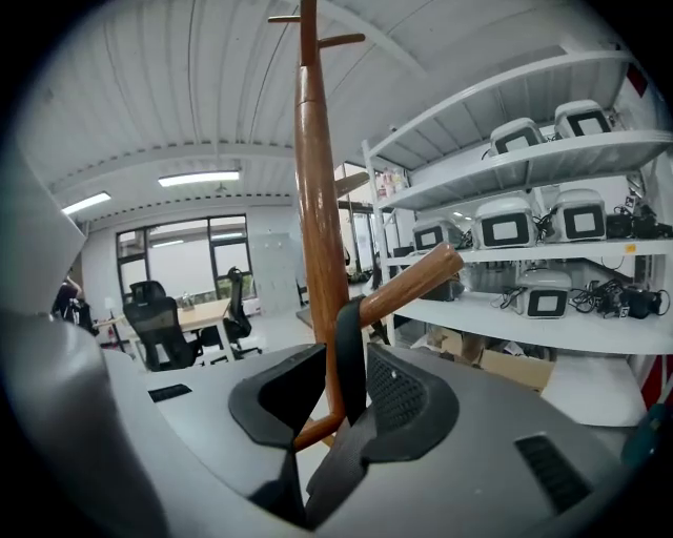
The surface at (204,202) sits 9.0 feet from the camera.
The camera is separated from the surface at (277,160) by 6.4 feet.
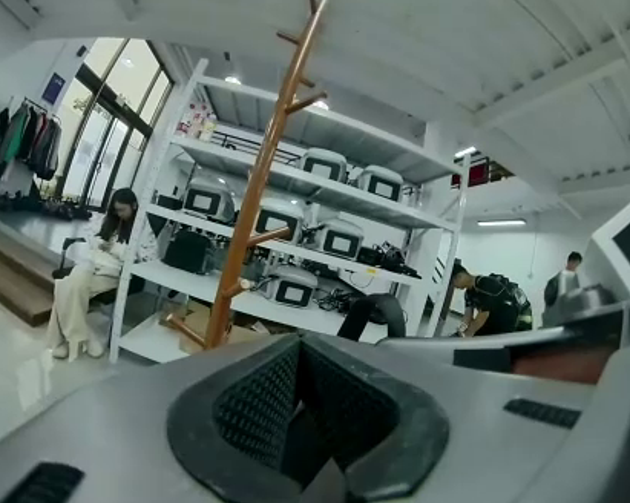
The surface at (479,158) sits 14.6 feet from the camera.
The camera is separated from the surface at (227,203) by 4.4 feet.
